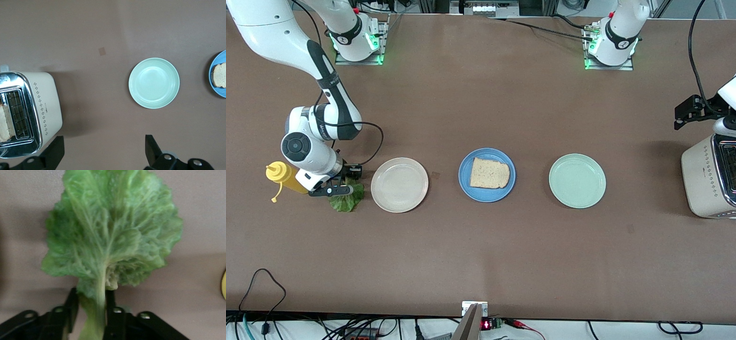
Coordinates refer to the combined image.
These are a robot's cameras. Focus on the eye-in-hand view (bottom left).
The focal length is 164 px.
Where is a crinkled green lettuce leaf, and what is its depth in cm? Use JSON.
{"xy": [111, 243], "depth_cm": 11.8}
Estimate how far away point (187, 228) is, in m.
0.151
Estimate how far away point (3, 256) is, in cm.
14.6
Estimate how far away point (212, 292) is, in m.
0.166
